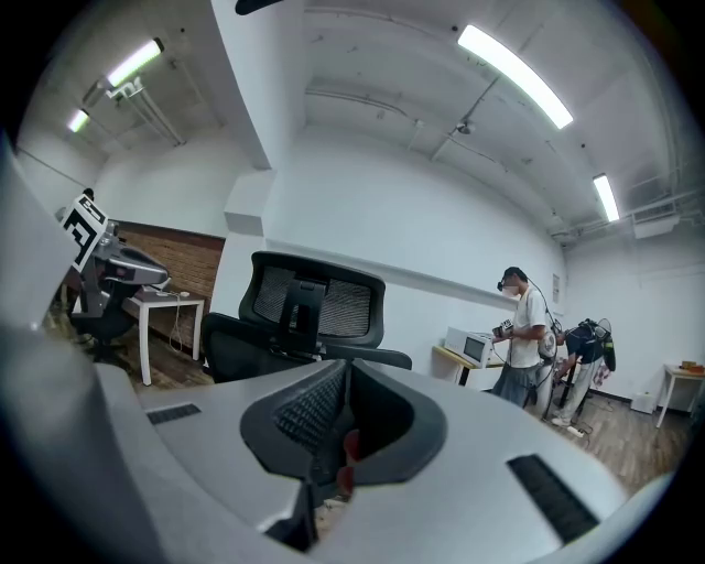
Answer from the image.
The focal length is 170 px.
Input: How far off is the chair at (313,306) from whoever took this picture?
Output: 0.29m
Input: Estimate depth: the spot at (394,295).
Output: 1.76m
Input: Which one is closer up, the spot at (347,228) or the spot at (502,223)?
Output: The spot at (347,228)
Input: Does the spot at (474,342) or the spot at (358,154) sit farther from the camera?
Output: The spot at (358,154)
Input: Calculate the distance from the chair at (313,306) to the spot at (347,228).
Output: 1.43m
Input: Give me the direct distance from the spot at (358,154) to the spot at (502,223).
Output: 2.35m
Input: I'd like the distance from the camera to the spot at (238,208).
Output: 1.28m
